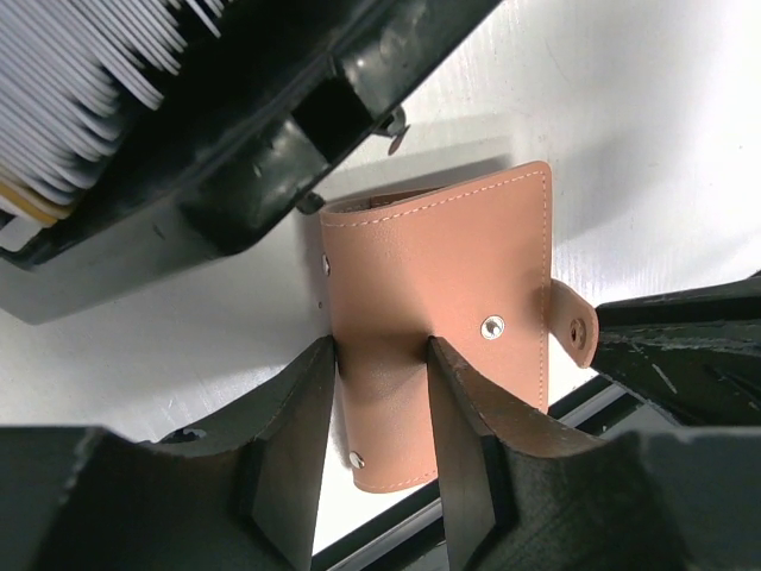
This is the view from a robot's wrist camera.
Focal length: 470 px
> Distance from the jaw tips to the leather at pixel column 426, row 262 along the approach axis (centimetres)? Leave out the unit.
1.2
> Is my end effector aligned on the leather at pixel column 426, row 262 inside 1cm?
no
